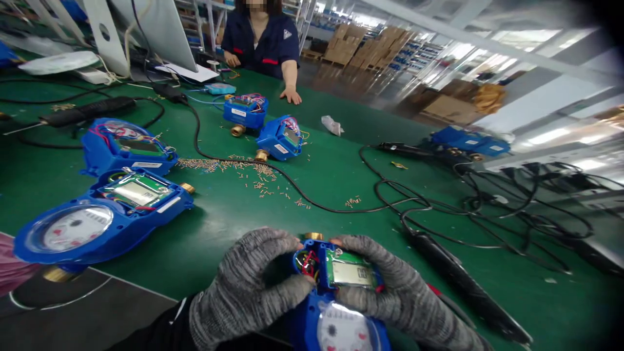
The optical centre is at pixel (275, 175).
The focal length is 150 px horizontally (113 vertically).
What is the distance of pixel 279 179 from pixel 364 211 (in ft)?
0.747

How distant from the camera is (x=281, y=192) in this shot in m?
0.353

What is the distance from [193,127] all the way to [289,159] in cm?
32.4

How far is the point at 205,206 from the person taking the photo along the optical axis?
30.6 cm

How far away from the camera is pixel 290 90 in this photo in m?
0.754

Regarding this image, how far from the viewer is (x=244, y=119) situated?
419 mm

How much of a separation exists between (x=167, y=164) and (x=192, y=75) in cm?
63.5

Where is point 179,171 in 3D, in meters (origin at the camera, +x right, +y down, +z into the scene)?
(-0.224, -0.012, 0.351)

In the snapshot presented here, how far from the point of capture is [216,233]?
0.893 ft

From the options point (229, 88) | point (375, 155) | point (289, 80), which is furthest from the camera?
point (289, 80)

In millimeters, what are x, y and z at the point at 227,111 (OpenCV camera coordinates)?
(-132, -228, 412)

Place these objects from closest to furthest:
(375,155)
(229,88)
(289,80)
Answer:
(375,155) < (229,88) < (289,80)

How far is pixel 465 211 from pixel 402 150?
0.987ft

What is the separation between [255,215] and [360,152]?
470 mm

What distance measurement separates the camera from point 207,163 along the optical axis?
1.224 ft

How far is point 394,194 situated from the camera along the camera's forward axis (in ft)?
1.378

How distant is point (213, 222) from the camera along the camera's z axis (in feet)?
0.934

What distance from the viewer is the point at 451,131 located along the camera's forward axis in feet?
2.157

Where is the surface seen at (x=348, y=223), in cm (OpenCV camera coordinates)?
(16.2, 14.0, 33.2)

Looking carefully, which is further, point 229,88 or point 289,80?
point 289,80

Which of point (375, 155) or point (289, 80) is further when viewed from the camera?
point (289, 80)

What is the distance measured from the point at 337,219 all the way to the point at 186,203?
0.990 feet
